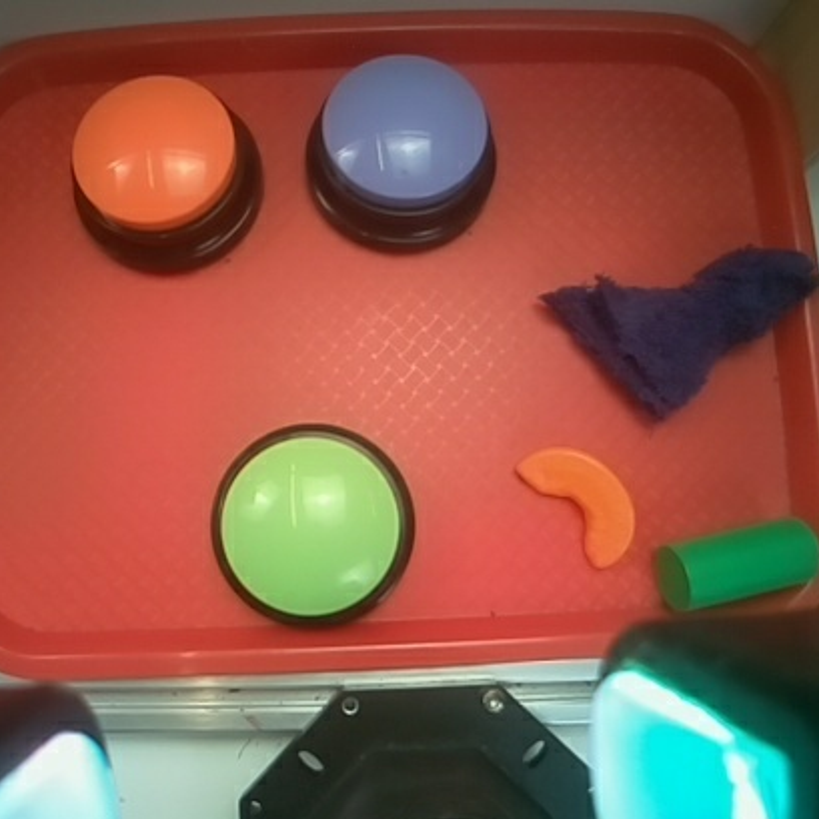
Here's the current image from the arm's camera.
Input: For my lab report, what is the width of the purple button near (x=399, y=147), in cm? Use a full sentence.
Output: For the purple button near (x=399, y=147), the width is 7.6 cm.
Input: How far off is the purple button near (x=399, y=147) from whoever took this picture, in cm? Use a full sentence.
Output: Seen from the camera, the purple button near (x=399, y=147) lies at a depth of 27.5 cm.
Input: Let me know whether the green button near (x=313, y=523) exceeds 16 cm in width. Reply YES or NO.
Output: NO
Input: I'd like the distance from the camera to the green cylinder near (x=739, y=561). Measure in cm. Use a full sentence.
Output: The green cylinder near (x=739, y=561) is at a depth of 27.6 cm.
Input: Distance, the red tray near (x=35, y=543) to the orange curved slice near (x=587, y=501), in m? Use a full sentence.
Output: Measured point to point, the red tray near (x=35, y=543) and the orange curved slice near (x=587, y=501) are 0.248 m apart.
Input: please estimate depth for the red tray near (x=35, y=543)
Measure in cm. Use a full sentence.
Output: Relative to the camera, the red tray near (x=35, y=543) sits at a depth of 29.3 cm.
